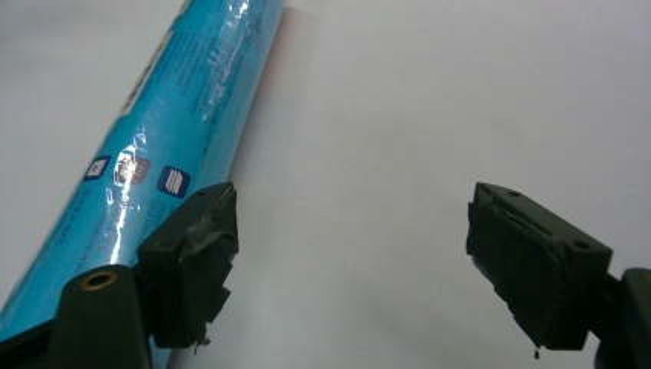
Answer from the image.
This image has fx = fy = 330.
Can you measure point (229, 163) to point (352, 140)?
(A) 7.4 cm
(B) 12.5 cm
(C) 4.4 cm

(A)

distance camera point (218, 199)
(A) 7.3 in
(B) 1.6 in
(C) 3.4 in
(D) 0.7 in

(C)

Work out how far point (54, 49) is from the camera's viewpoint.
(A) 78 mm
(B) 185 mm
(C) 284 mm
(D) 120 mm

(C)

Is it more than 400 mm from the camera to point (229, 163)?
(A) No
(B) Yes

(A)

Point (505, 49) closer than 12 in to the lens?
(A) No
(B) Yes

(B)

